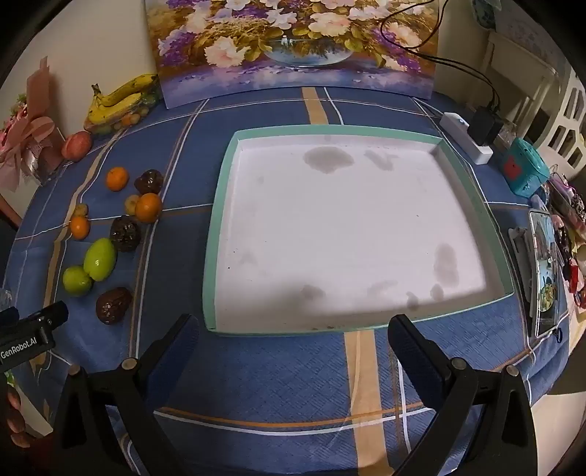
Operator: Can you tell how far the point at (419,373) is from the camera (inches)? Leave out the unit.
Robot: 2.7
Operator: If I'm looking through this camera, how far away is the point at (315,176) (inches)? Leave out the unit.
Robot: 9.6
Operator: Give an estimate of the distance between the point at (109,264) and the point at (173,304). Measure in inches. Leave out the unit.
Robot: 3.9
Operator: How far from the camera would you say the point at (363,276) is (inches)? Leave out the unit.
Robot: 7.5
